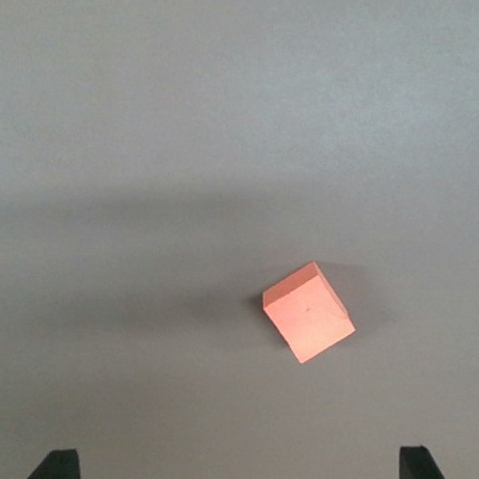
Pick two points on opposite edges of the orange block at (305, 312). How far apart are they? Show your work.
Real span: about 6.0 cm
Edge pixels: (278, 330), (335, 294)
Span in the image = sqrt((335 - 278)^2 + (330 - 294)^2) = 67 px
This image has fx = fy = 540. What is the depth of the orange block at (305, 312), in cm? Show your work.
Distance = focal length * real span / span in the image = 540 * 6.0 / 67 = 48.4 cm
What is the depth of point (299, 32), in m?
0.487
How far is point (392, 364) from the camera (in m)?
0.553
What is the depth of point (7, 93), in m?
0.504
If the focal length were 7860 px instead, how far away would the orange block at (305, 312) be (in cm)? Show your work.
Distance = focal length * real span / span in the image = 7860 * 6.0 / 67 = 703.9 cm
